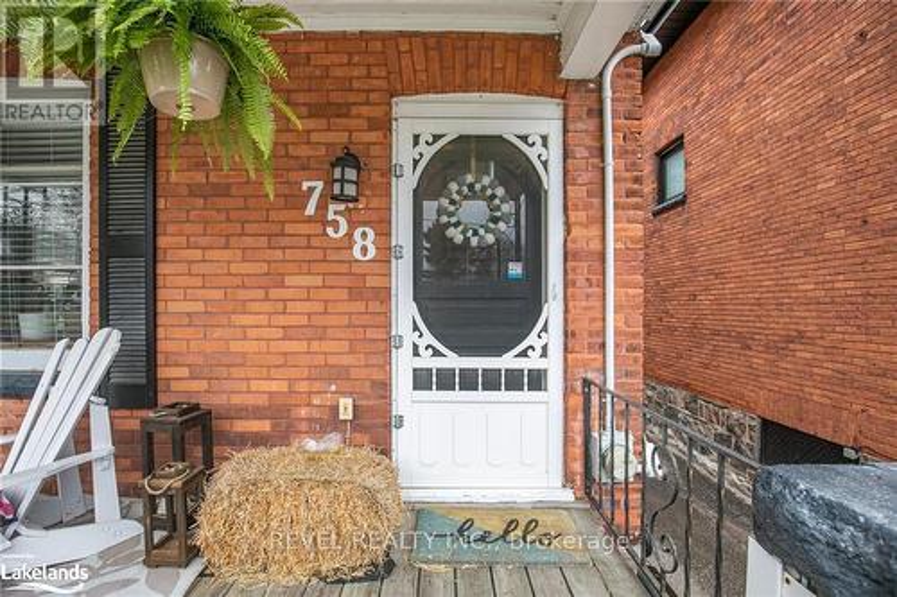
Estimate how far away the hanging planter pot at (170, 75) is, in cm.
153.6
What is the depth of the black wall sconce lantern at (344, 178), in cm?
259.8
